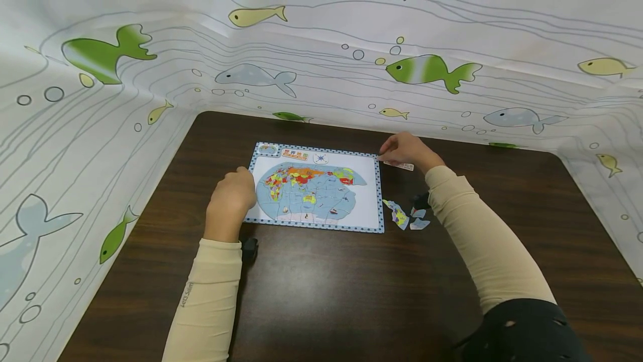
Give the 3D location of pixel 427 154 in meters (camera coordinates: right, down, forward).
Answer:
(0.187, -0.054, 0.428)

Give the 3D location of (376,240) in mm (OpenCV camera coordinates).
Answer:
(101, 133, 463)

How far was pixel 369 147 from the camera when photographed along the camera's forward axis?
71.0 cm

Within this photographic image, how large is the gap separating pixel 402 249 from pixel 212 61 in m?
0.546

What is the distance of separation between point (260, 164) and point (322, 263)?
10.74 inches

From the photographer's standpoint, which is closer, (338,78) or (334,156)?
(338,78)

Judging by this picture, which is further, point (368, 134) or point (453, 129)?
point (368, 134)

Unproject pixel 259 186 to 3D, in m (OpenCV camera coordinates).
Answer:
(-0.141, 0.012, 0.498)

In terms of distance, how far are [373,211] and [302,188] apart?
16.2cm

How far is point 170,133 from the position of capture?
49.4cm

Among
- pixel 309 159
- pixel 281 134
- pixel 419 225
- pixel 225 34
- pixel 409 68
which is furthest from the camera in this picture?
pixel 281 134

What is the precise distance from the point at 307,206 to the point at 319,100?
0.269 metres

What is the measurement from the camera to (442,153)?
0.639 m

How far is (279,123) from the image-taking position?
26.79 inches

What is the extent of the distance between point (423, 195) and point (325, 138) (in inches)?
14.12

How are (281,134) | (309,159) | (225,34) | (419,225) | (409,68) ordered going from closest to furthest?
(225,34) < (409,68) < (419,225) < (309,159) < (281,134)

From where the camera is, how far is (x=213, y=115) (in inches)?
23.87

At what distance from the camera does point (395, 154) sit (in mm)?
491

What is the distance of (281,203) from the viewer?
0.481 m

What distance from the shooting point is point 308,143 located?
2.299 ft

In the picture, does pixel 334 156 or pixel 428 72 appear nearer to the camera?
pixel 428 72

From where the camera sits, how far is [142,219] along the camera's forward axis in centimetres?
43.1

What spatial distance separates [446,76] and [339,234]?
1.320 feet
